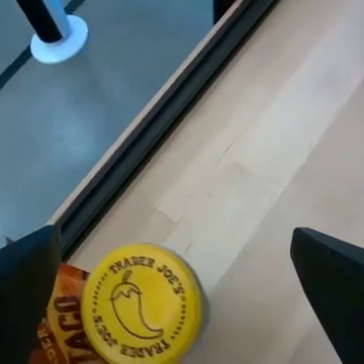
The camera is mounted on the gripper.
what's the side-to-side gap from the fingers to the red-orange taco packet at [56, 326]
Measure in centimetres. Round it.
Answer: left: 5 centimetres
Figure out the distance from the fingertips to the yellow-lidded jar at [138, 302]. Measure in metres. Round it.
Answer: 0.03 metres
